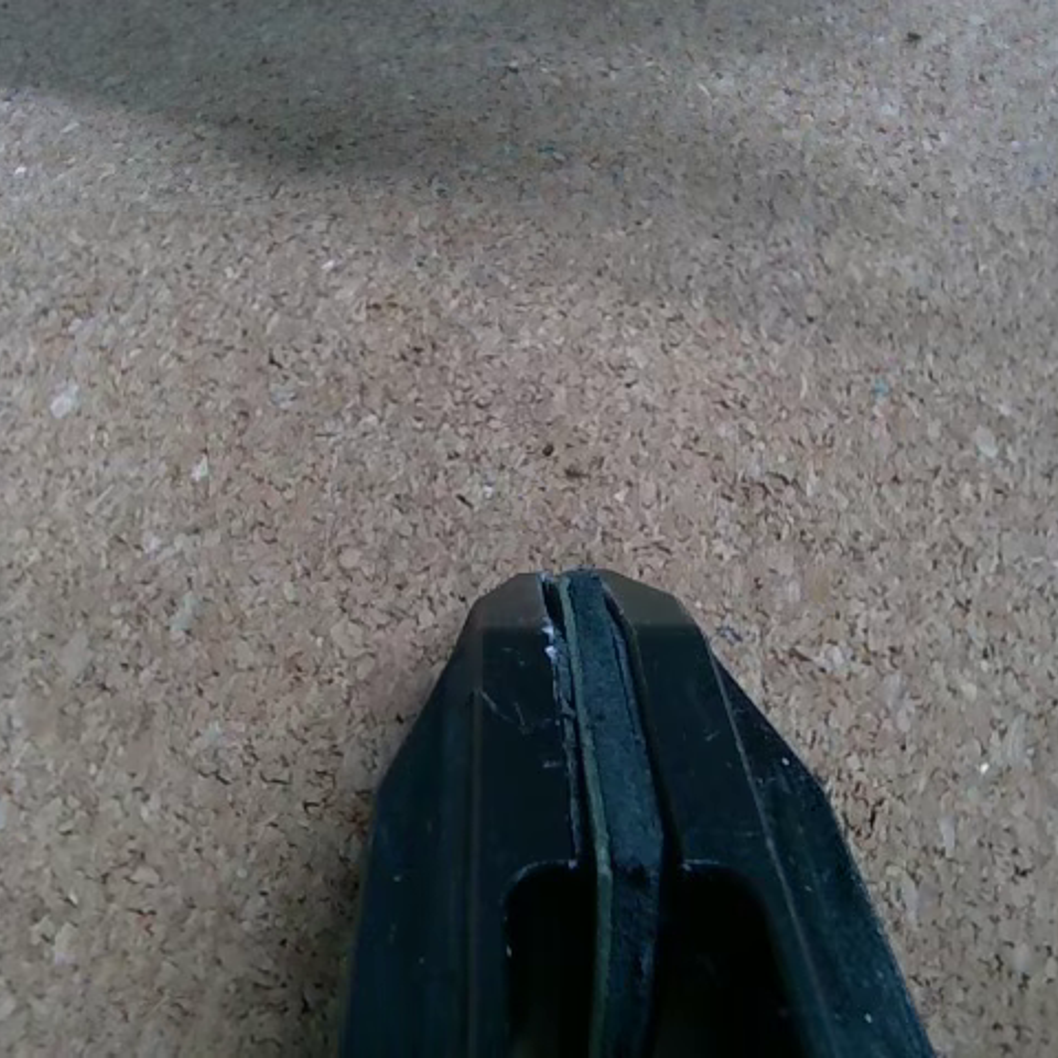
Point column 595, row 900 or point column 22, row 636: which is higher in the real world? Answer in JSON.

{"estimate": "point column 595, row 900"}

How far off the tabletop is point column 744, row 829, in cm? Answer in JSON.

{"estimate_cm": 3.7}

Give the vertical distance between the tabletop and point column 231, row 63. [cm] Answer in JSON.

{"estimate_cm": 0.0}

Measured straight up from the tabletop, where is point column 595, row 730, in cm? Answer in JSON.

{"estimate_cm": 3.2}

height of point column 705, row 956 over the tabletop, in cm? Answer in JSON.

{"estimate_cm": 3.5}

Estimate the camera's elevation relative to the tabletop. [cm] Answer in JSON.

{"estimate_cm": 10.1}

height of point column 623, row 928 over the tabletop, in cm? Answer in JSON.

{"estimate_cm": 3.6}

